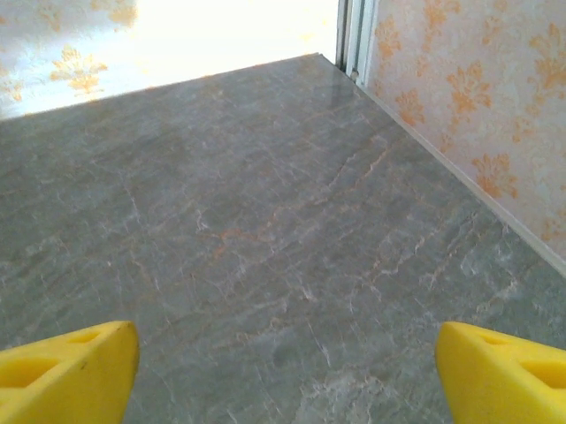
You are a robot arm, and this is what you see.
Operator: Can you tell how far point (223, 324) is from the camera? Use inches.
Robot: 8.8
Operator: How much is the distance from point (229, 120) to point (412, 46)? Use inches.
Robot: 9.0
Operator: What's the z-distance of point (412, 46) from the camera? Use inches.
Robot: 15.6
